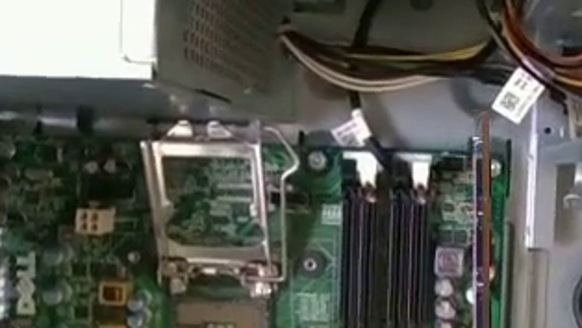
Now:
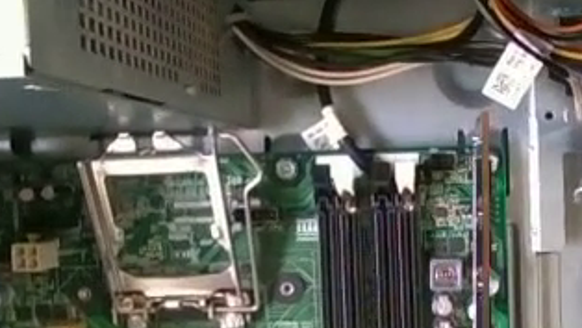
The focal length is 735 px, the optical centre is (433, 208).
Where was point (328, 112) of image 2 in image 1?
[357, 114]
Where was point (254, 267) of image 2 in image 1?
[284, 244]
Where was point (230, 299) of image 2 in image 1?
[261, 269]
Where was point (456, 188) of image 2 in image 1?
[463, 187]
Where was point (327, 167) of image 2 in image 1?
[354, 161]
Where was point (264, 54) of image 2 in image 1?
[306, 61]
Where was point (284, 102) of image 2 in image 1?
[318, 102]
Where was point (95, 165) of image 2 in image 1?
[155, 146]
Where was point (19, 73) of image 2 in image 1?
[146, 76]
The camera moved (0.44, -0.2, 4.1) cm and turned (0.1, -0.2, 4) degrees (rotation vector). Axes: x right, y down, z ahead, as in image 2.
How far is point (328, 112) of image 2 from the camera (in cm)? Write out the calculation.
In image 1: (357, 114)
Lens distortion: small
Without the rotation = (357, 114) rotated by (-0.1, 0.2, -4) degrees = (353, 121)
Parallax in x = 353 − 328 = 25 px
Pixels from centre = 353 − 433 = -80 px
Depth = (focal length × move right − pixels from centre × move ahead) / parallax = (735 × 0.44 − (-80) × 4.1) / 25 = (323.4 − (-328)) / 25 = 651.4 / 25 = 26.1 cm
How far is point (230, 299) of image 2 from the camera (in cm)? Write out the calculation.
In image 1: (261, 269)
Lens distortion: small
Without the rotation = (261, 269) rotated by (-0.1, 0.2, -4) degrees = (268, 282)
Parallax in x = 268 − 230 = 38 px
Pixels from centre = 268 − 433 = -165 px
Depth = (focal length × move right − pixels from centre × move ahead) / parallax = (735 × 0.44 − (-165) × 4.1) / 38 = (323.4 − (-676.5)) / 38 = 999.9 / 38 = 26.3 cm
